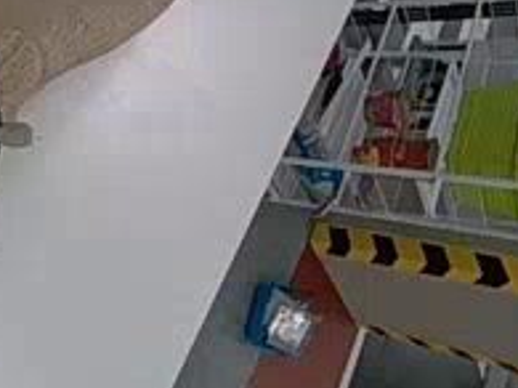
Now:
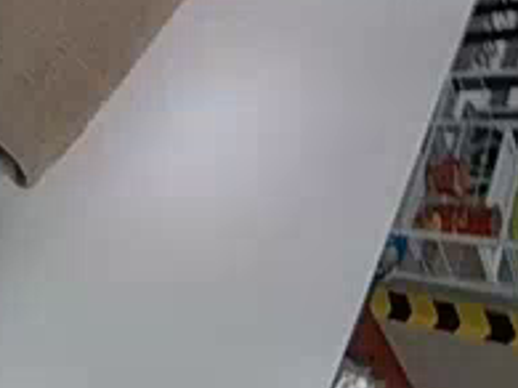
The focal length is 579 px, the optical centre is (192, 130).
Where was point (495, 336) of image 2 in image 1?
[430, 268]
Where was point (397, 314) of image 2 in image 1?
[336, 249]
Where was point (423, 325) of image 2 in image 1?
[362, 259]
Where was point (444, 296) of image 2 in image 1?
[382, 230]
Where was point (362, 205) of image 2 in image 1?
[239, 128]
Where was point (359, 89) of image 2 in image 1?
out of view
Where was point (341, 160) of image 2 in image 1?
[207, 70]
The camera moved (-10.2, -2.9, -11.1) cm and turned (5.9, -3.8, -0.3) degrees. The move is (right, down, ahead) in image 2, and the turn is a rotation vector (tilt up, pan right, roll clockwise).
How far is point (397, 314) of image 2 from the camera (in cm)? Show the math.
In image 1: (336, 249)
Lens distortion: small
With the camera's turn undone = (336, 249) rotated by (-5.9, 3.8, 0.3) degrees = (381, 317)
Disparity in x = 381 - 397 = -16 px
Pixels from centre = 381 - 192 = 189 px
Depth = (focal length · move right - pixels from centre · move ahead) / disparity = (579 · (-10.2) - 189 · (-11.1)) / (-16) = (-5905.8 - (-2097.9)) / (-16) = -3807.9 / (-16) = 238.0 cm
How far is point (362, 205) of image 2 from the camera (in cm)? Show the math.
In image 1: (239, 128)
Lens distortion: small
With the camera's turn undone = (239, 128) rotated by (-5.9, 3.8, 0.3) degrees = (278, 188)
Disparity in x = 278 - 362 = -84 px
Pixels from centre = 278 - 192 = 86 px
Depth = (focal length · move right - pixels from centre · move ahead) / disparity = (579 · (-10.2) - 86 · (-11.1)) / (-84) = (-5905.8 - (-954.6)) / (-84) = -4951.2 / (-84) = 58.9 cm
